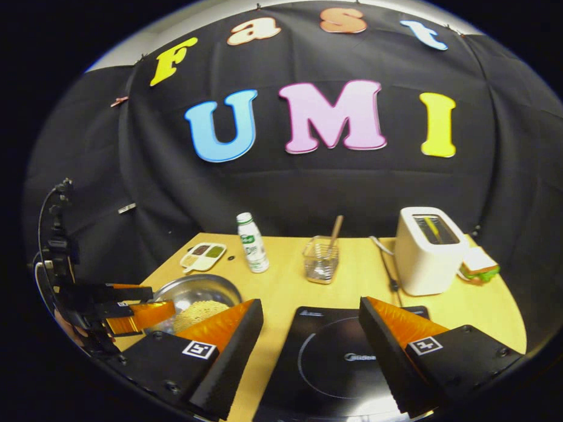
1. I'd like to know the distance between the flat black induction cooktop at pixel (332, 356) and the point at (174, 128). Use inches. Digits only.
40.9
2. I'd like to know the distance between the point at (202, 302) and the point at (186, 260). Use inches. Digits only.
11.0
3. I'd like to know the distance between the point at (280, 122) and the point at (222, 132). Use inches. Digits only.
9.6
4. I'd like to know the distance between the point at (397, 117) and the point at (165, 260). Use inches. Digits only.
54.6
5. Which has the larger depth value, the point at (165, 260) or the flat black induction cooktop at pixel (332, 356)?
point at (165, 260)
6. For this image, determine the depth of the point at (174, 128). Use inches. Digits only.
28.6
